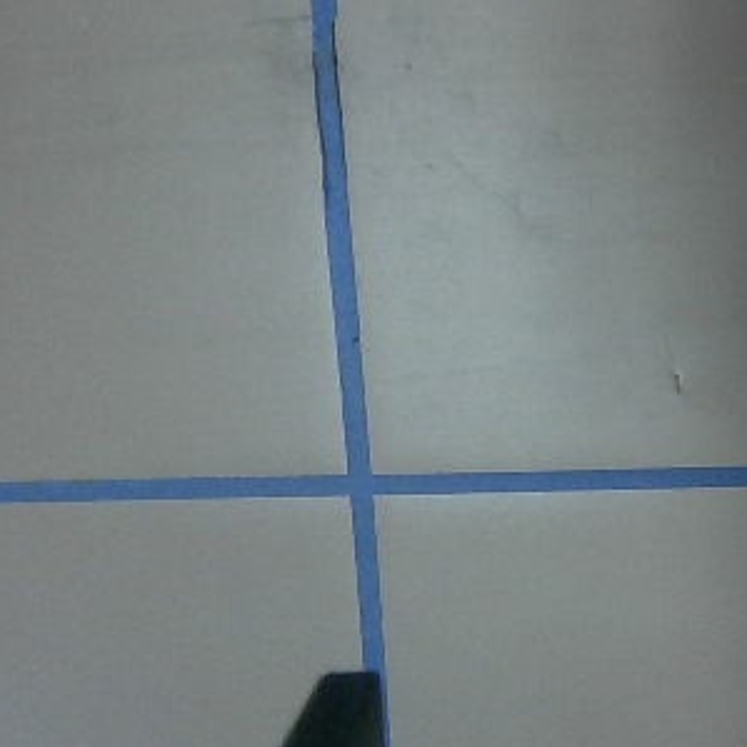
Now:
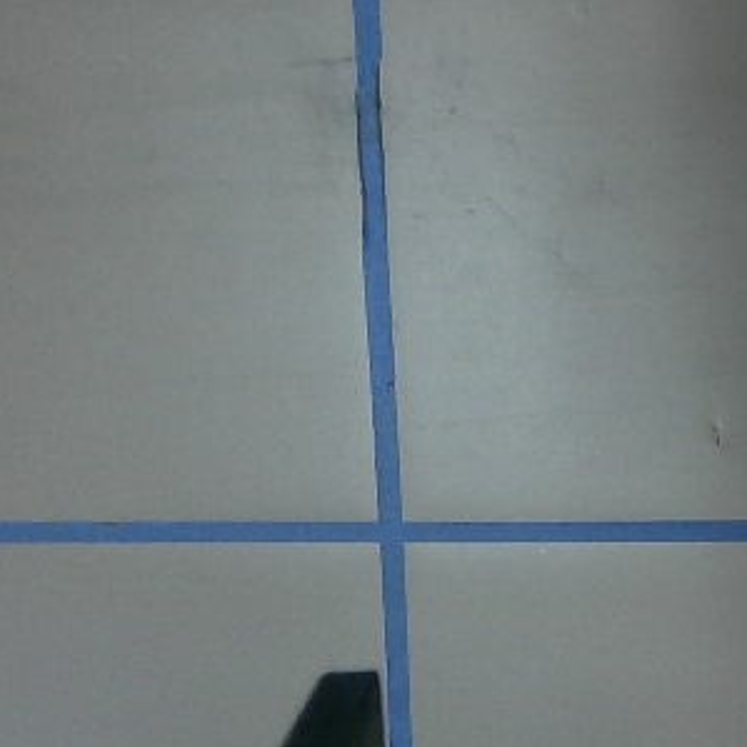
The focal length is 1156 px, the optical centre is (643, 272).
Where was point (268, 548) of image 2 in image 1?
[240, 504]
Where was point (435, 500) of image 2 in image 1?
[403, 453]
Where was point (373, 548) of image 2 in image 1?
[343, 501]
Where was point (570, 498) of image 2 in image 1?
[536, 448]
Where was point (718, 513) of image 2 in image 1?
[681, 460]
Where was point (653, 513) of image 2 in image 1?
[617, 462]
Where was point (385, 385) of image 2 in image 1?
[351, 341]
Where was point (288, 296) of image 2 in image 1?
[252, 254]
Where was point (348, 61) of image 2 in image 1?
[304, 19]
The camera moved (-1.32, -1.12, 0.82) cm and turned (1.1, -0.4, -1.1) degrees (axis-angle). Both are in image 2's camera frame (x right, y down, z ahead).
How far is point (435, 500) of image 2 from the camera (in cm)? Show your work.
Match in image 1: (403, 453)
Lens distortion: small
Without the rotation = (403, 453) rotated by (-1.1, 0.4, 1.1) degrees = (407, 471)
Shift in y = 471 - 500 = -29 px
Pixels from centre = 471 - 272 = 199 px
Depth = (focal length * move down - pixels from centre * move ahead) / shift = (1156 * (-1.12) - 199 * 0.82) / (-29) = (-1294.72 - 163.18) / (-29) = -1457.9 / (-29) = 50.3 cm
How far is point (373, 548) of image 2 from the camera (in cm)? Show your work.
Match in image 1: (343, 501)
Lens distortion: small
Without the rotation = (343, 501) rotated by (-1.1, 0.4, 1.1) degrees = (346, 518)
Shift in y = 518 - 548 = -30 px
Pixels from centre = 518 - 272 = 246 px
Depth = (focal length * move down - pixels from centre * move ahead) / shift = (1156 * (-1.12) - 246 * 0.82) / (-30) = (-1294.72 - 201.72) / (-30) = -1496.44 / (-30) = 49.9 cm
